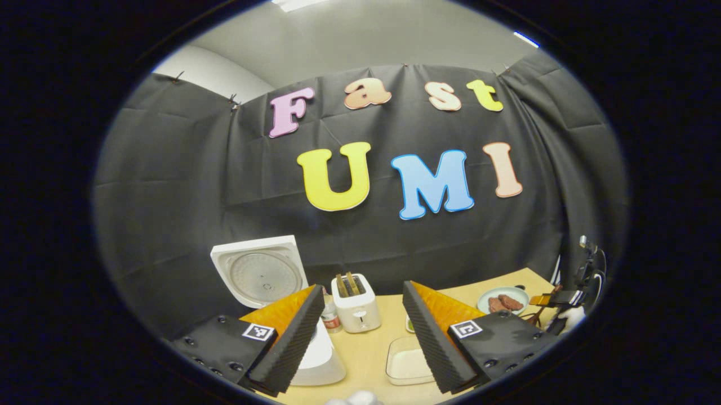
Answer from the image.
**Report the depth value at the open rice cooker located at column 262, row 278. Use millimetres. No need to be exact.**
429 mm

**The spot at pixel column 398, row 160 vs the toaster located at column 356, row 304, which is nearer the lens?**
the toaster located at column 356, row 304

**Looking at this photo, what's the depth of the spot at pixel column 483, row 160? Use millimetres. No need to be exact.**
739 mm

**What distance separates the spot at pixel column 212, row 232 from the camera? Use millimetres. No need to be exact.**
726 mm

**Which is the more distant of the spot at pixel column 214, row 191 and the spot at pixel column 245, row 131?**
the spot at pixel column 245, row 131

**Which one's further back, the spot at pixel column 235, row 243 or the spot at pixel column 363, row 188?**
the spot at pixel column 363, row 188

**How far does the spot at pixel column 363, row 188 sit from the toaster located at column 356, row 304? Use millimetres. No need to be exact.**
556 mm

